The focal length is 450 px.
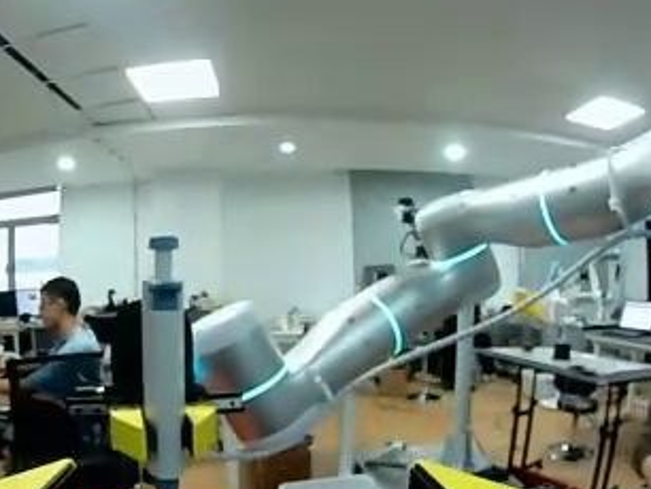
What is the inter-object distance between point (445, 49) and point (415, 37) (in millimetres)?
271

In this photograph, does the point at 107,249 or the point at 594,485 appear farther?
the point at 107,249

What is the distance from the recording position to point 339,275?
5441 mm

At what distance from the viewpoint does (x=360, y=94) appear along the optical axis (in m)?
3.61

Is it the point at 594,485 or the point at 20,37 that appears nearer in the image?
the point at 594,485

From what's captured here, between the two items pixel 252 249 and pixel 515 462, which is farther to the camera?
pixel 252 249

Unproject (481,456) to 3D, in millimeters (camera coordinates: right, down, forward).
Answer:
(951, 1168, 2299)

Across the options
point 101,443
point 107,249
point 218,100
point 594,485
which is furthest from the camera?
point 107,249

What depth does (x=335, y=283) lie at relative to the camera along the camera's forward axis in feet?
17.76

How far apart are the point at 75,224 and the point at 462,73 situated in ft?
15.46

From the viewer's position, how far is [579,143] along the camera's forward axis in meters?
4.34

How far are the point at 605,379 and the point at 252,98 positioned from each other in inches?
124.63

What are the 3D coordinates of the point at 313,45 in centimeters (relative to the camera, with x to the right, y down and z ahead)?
(-3.0, -129.8, 275.1)

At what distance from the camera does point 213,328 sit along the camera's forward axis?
19.60 inches

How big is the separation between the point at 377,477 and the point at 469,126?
3278 millimetres

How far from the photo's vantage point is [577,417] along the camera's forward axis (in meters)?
2.58

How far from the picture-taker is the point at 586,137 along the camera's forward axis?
4.34 m

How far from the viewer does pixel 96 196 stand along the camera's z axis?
16.941 feet

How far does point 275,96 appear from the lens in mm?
3552

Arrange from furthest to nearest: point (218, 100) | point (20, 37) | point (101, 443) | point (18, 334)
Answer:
point (18, 334) > point (218, 100) > point (20, 37) > point (101, 443)

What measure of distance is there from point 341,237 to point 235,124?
219.3 centimetres

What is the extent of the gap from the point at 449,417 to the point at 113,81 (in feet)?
12.48

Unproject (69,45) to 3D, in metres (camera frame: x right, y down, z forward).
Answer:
(-1.473, -1.278, 2.241)
